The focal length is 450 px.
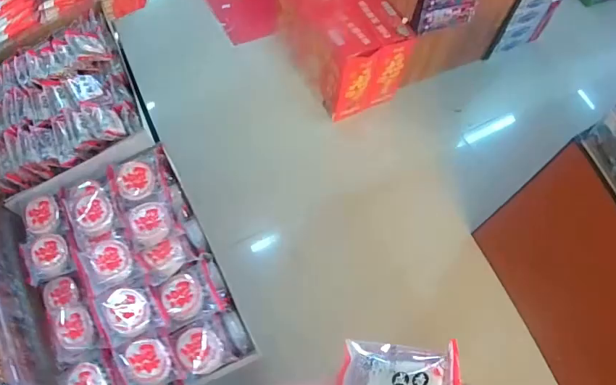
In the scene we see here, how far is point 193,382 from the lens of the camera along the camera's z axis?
519mm

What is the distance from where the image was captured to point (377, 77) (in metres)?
1.701

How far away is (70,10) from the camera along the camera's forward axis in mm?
757

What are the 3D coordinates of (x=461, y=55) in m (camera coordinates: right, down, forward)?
(0.713, -0.652, 1.933)

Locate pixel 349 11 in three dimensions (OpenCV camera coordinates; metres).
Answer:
(0.149, -0.668, 1.544)

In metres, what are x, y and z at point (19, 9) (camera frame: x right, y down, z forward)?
(-0.591, -0.388, 0.720)

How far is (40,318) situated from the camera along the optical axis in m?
0.543

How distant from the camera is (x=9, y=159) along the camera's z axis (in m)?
0.564

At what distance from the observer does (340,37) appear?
1510 millimetres

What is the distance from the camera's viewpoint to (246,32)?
2097mm

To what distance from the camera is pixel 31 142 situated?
574 millimetres

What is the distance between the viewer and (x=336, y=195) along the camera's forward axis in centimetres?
234.1
